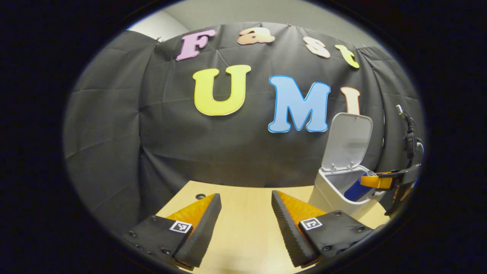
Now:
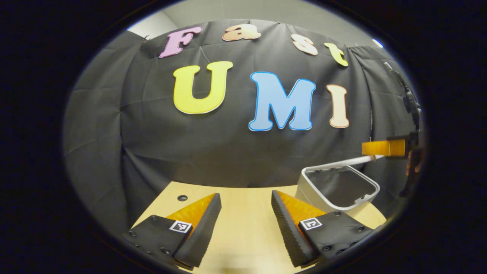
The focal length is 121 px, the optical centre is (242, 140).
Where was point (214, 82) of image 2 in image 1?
[233, 85]
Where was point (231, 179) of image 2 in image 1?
[249, 179]
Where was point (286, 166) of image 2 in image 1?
[303, 166]
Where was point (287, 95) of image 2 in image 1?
[303, 98]
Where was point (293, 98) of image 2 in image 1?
[309, 101]
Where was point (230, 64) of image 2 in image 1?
[249, 68]
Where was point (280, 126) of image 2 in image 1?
[298, 128]
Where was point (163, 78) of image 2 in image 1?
[182, 81]
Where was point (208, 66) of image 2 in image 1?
[227, 69]
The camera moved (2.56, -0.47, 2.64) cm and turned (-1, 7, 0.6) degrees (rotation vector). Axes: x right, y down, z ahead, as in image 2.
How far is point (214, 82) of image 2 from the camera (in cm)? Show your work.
Same point in image 1: (233, 85)
Lens distortion: too large to triangulate
Estimated depth: about 56.1 cm
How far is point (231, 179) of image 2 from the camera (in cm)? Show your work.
Same point in image 1: (249, 179)
Lens distortion: too large to triangulate
Estimated depth: about 67.5 cm
